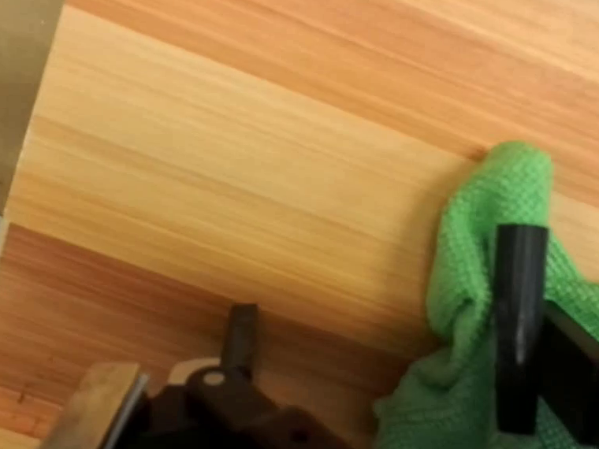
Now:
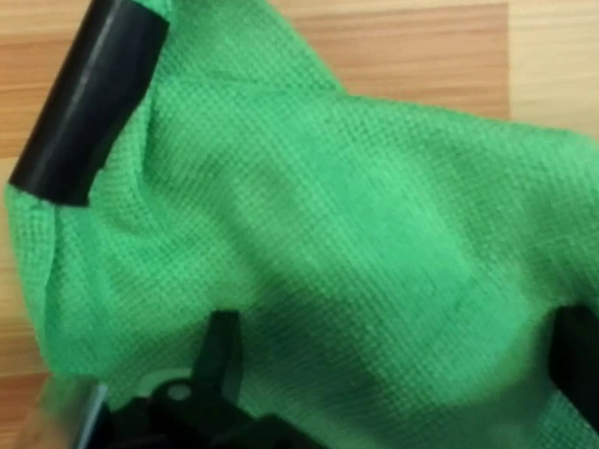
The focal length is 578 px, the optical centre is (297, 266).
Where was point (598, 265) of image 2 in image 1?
out of view
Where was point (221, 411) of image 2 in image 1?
on the gripper
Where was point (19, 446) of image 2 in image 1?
on the gripper
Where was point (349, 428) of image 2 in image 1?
out of view
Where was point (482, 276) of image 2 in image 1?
out of view
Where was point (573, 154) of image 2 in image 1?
out of view
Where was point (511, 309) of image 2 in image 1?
out of view
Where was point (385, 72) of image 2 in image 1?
out of view
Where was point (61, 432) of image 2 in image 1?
on the gripper
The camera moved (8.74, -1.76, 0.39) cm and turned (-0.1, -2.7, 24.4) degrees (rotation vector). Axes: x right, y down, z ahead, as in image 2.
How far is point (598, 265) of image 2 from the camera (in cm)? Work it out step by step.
Same point in image 1: out of view, so can't triangulate
Depth ≈ 14.4 cm
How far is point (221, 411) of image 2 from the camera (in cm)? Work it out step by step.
Same point in image 1: it moves with the camera, so can't triangulate
Depth ≈ 10.6 cm
